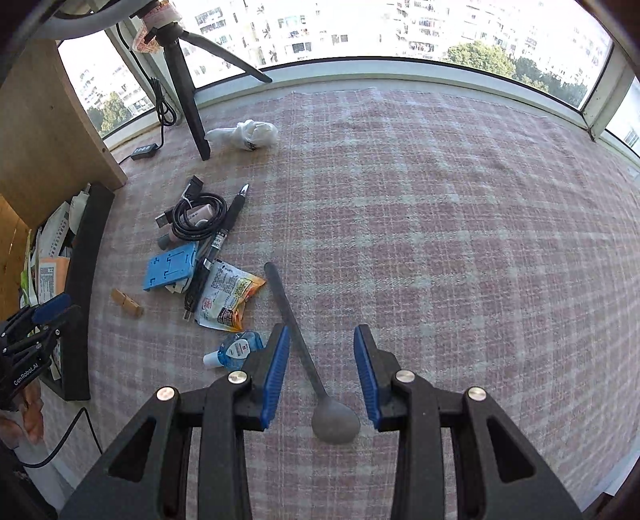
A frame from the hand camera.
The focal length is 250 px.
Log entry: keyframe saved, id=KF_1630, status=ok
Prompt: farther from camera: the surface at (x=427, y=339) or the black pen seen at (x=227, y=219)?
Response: The black pen seen at (x=227, y=219)

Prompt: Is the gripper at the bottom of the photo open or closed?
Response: The gripper is open.

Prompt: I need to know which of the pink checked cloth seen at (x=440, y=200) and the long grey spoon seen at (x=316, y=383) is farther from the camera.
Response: The pink checked cloth

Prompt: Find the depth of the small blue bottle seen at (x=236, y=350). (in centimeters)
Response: 17.8 cm

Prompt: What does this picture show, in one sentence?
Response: A robot gripper reaches over a checked cloth by a window, with a spoon, a pen, a coiled cable, a small packet and other little items lying on it.

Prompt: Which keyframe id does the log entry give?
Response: KF_1630

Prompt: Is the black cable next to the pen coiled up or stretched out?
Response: It is coiled up.

